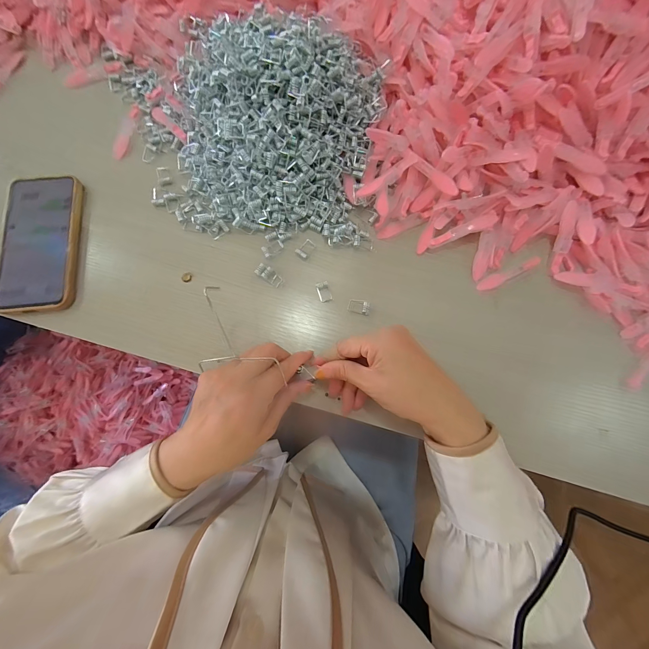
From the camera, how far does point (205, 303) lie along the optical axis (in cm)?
32.6

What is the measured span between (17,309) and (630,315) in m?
0.65

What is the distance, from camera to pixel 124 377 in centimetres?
75.4

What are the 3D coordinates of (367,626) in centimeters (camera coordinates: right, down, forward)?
(3.0, 20.8, 20.7)

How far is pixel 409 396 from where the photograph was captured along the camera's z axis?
9.34 inches

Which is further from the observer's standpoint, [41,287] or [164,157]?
[164,157]

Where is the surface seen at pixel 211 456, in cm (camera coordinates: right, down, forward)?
(-9.3, 10.9, 24.6)

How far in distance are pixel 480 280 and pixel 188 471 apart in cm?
34.6

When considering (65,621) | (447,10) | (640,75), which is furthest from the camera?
(447,10)

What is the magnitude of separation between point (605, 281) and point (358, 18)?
41.5cm

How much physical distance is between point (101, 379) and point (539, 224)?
960 mm

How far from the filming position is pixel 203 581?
19.8 cm

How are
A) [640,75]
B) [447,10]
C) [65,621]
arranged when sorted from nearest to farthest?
[65,621] < [640,75] < [447,10]

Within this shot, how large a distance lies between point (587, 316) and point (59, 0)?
0.75 m

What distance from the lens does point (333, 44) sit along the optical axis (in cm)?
33.1

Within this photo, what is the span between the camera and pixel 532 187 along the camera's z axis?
33.9 centimetres

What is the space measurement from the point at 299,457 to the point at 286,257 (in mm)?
308

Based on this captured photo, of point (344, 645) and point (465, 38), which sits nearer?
point (344, 645)

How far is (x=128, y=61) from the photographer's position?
0.40 metres

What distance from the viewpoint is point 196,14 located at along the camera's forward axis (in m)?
0.38

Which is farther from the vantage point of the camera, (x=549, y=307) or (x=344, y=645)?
(x=549, y=307)

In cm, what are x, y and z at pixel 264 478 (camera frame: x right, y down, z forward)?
(-6.8, 17.6, 34.3)

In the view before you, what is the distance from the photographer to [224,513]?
0.864ft
